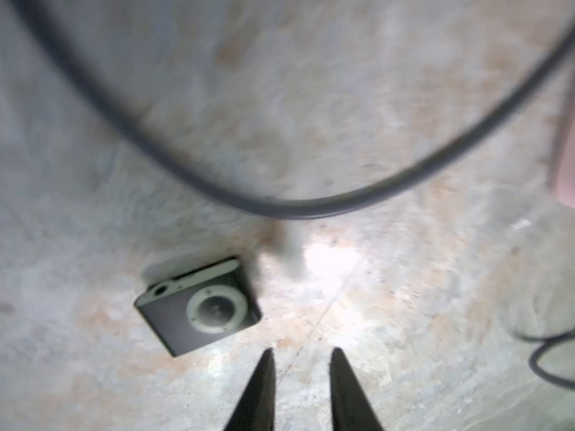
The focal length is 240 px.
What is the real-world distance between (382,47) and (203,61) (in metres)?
0.059

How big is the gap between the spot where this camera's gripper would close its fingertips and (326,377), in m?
0.066

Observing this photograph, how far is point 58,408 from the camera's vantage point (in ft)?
0.387

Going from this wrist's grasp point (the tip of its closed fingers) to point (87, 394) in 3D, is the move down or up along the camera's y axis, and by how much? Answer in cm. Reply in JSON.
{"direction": "down", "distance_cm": 2.7}

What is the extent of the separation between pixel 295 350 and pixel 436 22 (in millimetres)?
148

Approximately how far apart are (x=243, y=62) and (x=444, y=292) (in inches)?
5.80

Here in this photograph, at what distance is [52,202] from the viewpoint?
0.277 feet

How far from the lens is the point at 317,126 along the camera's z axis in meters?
0.088

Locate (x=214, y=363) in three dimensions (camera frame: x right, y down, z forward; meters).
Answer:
(-0.036, 0.070, 0.124)

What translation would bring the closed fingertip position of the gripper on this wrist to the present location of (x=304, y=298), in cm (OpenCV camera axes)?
(0.3, -1.4, 2.4)

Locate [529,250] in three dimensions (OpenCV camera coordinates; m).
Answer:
(0.142, 0.019, 0.132)

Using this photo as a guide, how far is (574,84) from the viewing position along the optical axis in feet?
0.320

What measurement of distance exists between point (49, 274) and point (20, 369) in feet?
0.160

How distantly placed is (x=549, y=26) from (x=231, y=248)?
0.482 ft

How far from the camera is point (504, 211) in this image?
118 millimetres

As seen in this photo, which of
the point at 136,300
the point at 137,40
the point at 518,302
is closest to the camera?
the point at 137,40

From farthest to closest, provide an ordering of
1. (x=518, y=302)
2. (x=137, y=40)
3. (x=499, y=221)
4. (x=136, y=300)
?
(x=518, y=302) → (x=499, y=221) → (x=136, y=300) → (x=137, y=40)

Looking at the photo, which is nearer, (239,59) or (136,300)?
(239,59)

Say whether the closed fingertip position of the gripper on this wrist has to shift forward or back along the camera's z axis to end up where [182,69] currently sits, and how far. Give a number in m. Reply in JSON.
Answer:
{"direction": "back", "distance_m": 0.018}

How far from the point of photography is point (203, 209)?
0.093 metres

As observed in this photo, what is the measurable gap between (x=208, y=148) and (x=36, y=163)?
0.166 ft

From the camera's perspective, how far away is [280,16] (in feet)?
0.245

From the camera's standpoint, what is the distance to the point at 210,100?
0.080 metres

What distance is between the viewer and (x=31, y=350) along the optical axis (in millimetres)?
104

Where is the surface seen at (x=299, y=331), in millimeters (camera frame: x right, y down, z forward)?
(7, 57, 126)

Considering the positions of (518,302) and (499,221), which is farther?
(518,302)
